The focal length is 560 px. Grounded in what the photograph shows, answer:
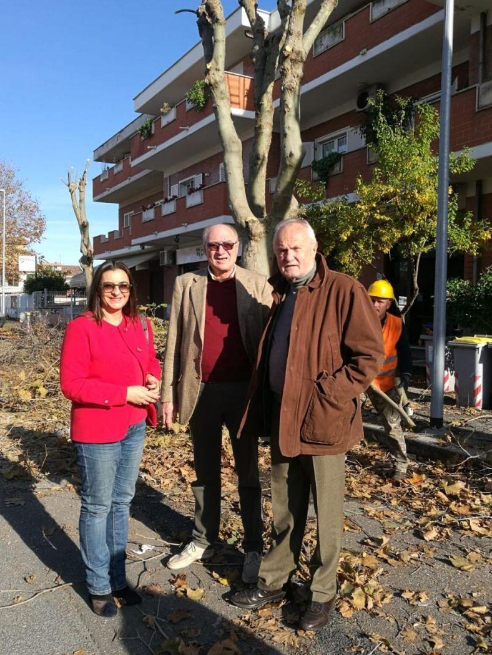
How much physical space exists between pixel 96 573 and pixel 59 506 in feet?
6.33

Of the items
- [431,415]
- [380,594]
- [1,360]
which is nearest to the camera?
[380,594]

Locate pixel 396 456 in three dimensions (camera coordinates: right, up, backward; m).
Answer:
(1.43, -1.23, -5.31)

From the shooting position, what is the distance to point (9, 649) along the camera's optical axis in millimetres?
2741

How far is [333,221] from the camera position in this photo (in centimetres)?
1071

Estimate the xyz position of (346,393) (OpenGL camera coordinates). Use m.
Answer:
(0.49, -0.33, -2.76)

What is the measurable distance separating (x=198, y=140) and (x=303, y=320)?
70.9 ft

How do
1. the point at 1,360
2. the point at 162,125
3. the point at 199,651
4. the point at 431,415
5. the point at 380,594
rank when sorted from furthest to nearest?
the point at 162,125, the point at 1,360, the point at 431,415, the point at 380,594, the point at 199,651

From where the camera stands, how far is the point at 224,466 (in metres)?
5.82

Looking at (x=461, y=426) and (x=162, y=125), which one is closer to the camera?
(x=461, y=426)

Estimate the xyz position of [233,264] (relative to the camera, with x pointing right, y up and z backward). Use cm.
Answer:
(-8, 39, -350)

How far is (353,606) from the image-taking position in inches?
121

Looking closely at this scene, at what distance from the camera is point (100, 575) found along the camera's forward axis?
119 inches

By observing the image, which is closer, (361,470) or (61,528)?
(61,528)

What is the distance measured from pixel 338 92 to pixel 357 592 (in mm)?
15431

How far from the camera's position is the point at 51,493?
5099 millimetres

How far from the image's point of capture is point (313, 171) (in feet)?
52.5

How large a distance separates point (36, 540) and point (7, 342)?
867 centimetres

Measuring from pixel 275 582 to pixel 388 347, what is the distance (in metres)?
2.84

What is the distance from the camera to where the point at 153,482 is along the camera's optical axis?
17.7 ft

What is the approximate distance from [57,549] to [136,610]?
1076 millimetres

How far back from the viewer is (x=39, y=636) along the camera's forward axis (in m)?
2.85
